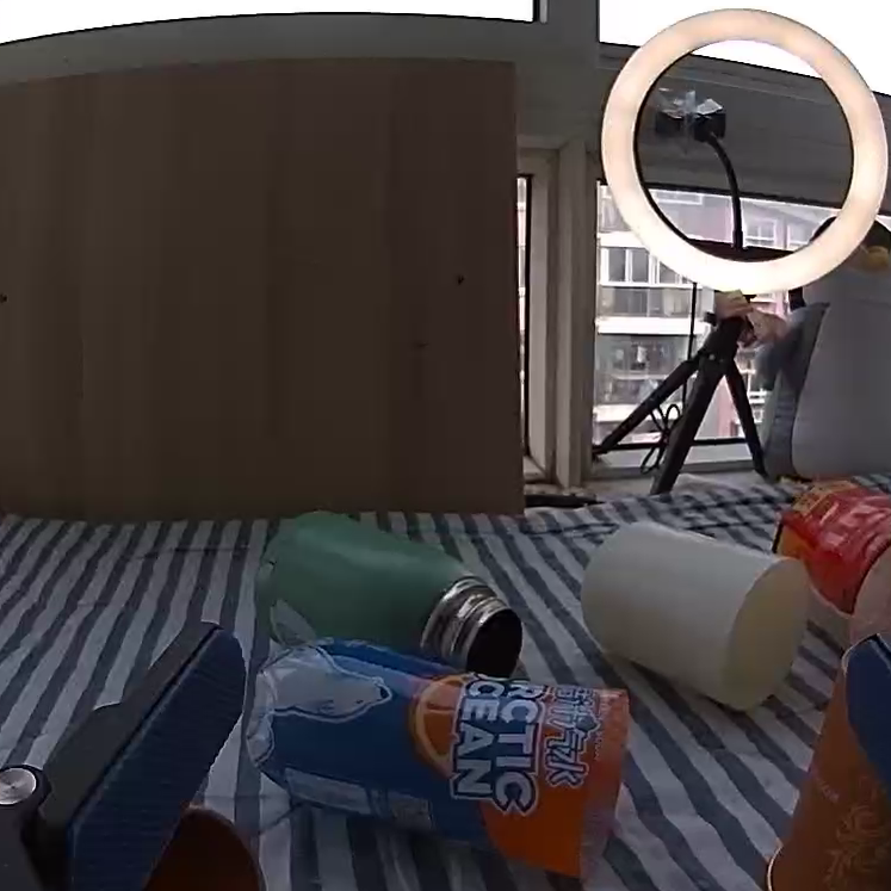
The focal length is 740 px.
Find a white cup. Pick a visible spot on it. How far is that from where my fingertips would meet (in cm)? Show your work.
Where the fingertips would meet: at (543, 604), depth ~ 13.1 cm
White cup: at (705, 612), depth ~ 31.1 cm
Forward = object depth - fingertip depth = 31.1 - 13.1 = 18.0 cm
Right of the fingertips ~ 7.1 cm
Down from the fingertips ~ 5.3 cm
Total distance = sqrt(forward**2 + right**2 + down**2) = sqrt(18.0**2 + 7.1**2 + 5.3**2) = 20.1 cm
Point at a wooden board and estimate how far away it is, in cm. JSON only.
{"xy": [234, 290], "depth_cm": 57.2}
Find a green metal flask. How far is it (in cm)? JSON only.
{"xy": [334, 575], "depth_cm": 32.5}
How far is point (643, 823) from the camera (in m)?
0.24
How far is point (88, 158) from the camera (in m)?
0.53
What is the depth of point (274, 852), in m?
0.21
